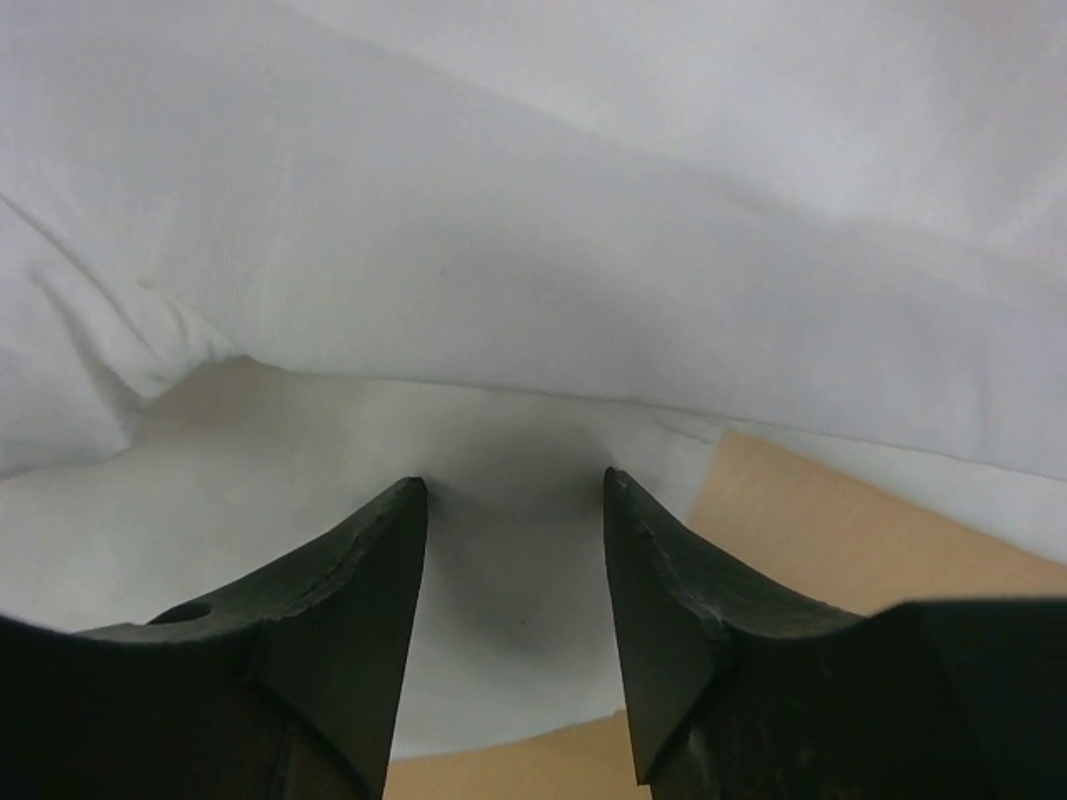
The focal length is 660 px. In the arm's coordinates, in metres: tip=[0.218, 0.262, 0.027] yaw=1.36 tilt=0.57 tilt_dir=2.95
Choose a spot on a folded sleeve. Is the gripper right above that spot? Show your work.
Folded sleeve: pixel (500, 567)
Spot straight below the gripper: (513, 489)
Error right in the picture ≈ -0.004 m
Error up in the picture ≈ -0.021 m
Picture right, in the arm's axes = (cos(yaw), sin(yaw)) = (cos(1.36), sin(1.36)) = (0.209, 0.978)
Picture up, in the arm's axes = (-sin(yaw), cos(yaw)) = (-0.978, 0.209)
Move = error right × picture right + error up × picture up = -0.004 × (0.209, 0.978) + (-0.021) × (-0.978, 0.209) = (0.020, -0.008) m
Goal = tip + move = (0.218, 0.262) + (0.020, -0.008) = (0.238, 0.254) m
Distance to move = √(0.020² + (-0.008)²) = 0.022 m
Lined up (within 0.02 m)? 0.022 ≥ 0.02, so no
